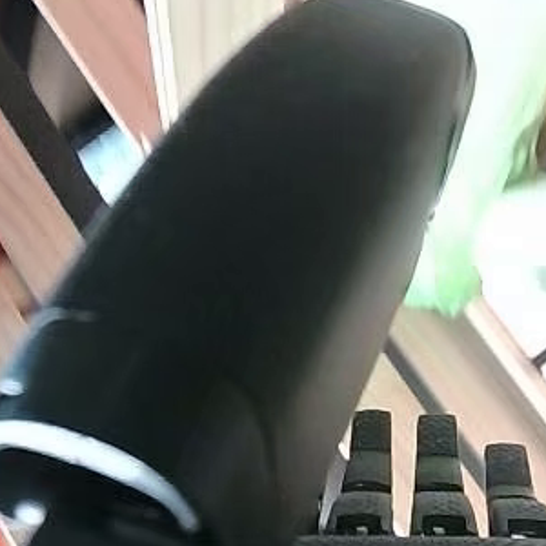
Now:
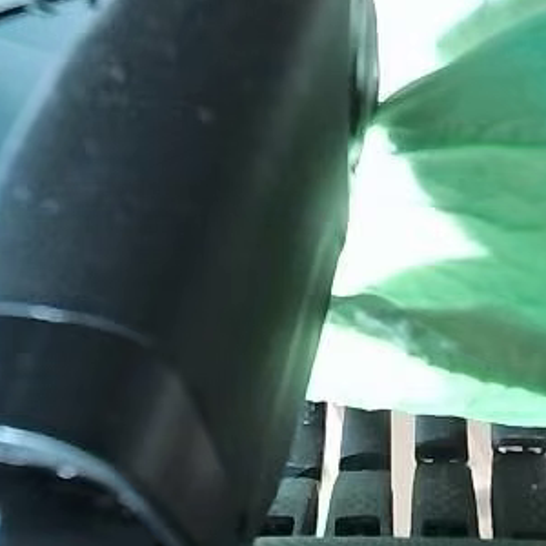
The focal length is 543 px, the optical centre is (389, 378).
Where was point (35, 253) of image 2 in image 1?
moved
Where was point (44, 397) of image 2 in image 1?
on the gripper
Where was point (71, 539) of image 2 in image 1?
on the gripper
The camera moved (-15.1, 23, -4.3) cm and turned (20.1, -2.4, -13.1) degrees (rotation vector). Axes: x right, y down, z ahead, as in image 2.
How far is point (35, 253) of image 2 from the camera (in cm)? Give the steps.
In image 1: it moved, so can't triangulate
Depth ≈ 4.9 cm
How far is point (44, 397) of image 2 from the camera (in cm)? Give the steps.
In image 1: it moves with the camera, so can't triangulate
Depth ≈ 4.6 cm
